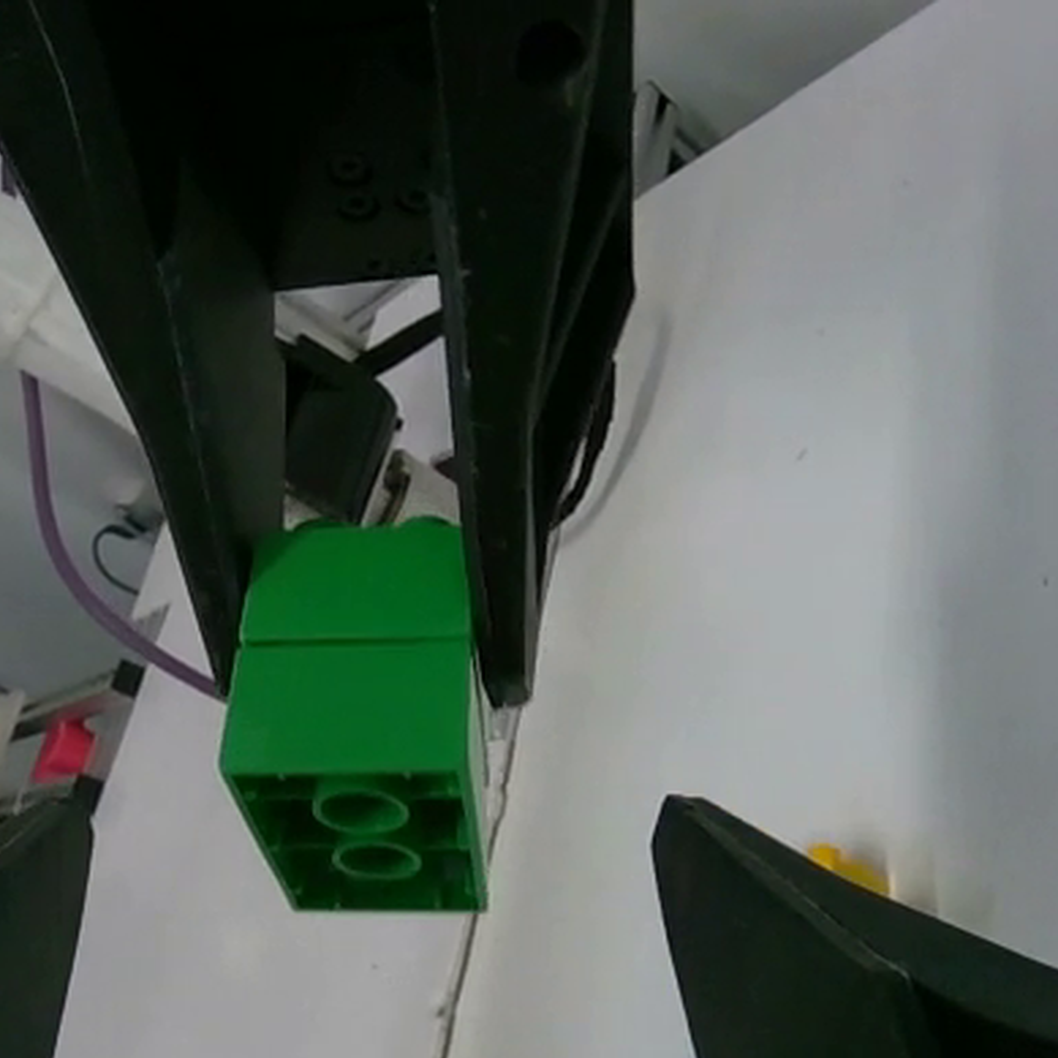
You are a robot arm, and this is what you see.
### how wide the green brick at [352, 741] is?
Approximately 3.2 cm.

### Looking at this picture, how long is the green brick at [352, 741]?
Approximately 5.8 cm.

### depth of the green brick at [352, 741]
Approximately 13.4 cm.

